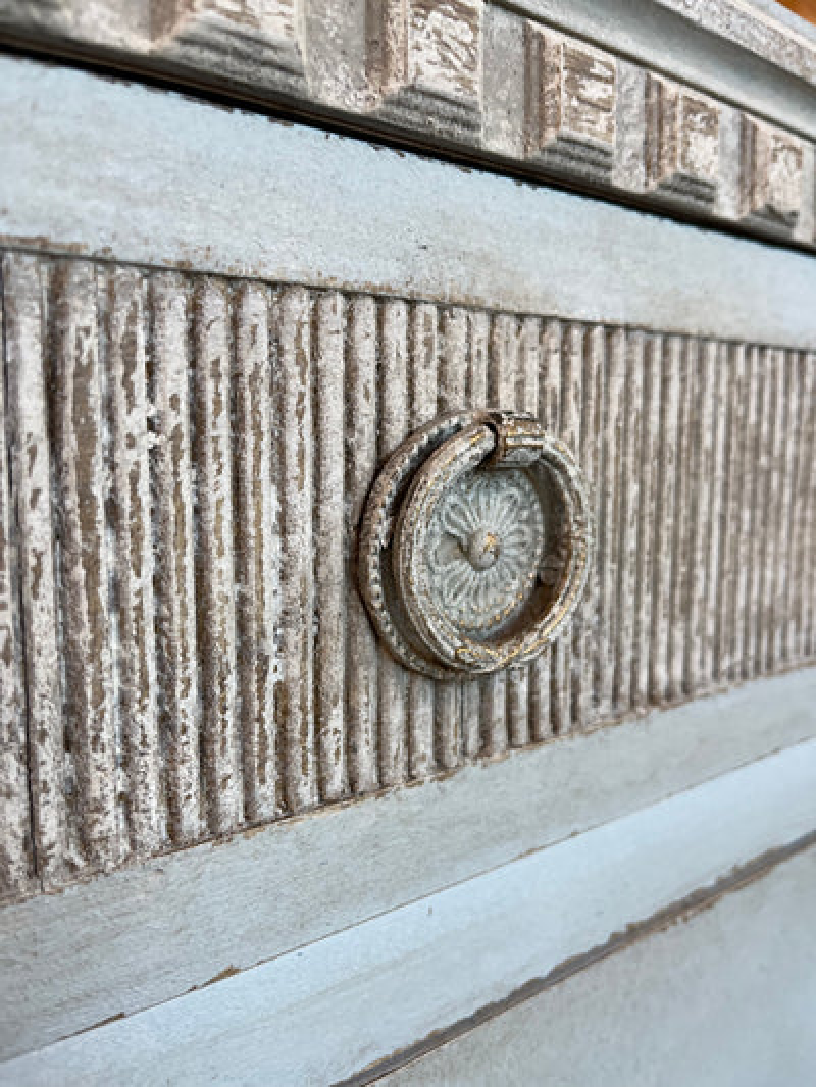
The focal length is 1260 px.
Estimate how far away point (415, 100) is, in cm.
25.2
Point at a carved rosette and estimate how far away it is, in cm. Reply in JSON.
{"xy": [474, 545], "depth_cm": 28.0}
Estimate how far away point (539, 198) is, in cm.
28.4
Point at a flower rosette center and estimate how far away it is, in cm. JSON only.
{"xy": [486, 547], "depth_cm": 28.2}
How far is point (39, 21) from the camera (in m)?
0.21
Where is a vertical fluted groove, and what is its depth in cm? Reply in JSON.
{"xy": [82, 555], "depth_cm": 22.9}
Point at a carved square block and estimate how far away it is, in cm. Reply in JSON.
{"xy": [570, 102], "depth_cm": 27.6}
